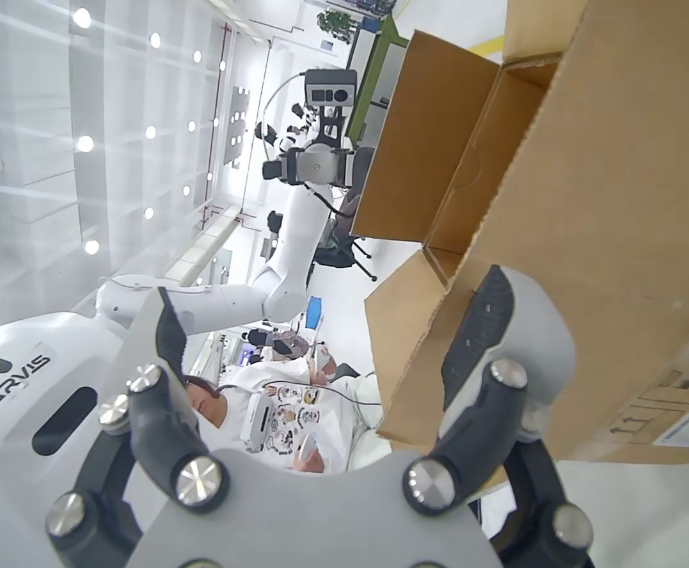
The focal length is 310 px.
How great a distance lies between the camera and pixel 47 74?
3.150 m

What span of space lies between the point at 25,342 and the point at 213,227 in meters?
6.886

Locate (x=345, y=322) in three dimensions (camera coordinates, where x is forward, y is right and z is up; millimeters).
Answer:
(3568, -19, -458)

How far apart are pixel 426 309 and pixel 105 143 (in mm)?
5534

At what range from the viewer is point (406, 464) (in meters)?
0.062

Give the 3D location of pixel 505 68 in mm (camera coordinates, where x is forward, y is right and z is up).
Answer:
(320, 175, 234)

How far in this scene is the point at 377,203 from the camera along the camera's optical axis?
1.307 feet

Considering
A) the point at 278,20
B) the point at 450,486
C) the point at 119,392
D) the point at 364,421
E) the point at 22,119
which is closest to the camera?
the point at 450,486

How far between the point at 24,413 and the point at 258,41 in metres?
7.586

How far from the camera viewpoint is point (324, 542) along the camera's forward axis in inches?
2.03

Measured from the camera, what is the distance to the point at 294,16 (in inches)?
214.99

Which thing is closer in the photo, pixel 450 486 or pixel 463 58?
pixel 450 486

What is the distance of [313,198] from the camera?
1.776ft

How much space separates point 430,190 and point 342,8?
6.490 m

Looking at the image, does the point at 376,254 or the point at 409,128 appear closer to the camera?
the point at 409,128

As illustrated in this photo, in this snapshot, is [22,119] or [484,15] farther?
[22,119]

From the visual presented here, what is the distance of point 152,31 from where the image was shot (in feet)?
13.673

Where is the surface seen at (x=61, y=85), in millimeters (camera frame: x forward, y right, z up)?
(3358, -3599, 2527)

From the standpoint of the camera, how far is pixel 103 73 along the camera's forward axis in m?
3.687

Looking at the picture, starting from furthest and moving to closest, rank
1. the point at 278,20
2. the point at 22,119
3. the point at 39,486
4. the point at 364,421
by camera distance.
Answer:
the point at 278,20
the point at 22,119
the point at 364,421
the point at 39,486

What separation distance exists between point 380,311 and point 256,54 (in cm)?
734.5

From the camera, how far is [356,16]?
16.160ft

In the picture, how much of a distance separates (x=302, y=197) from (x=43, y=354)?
0.409 metres
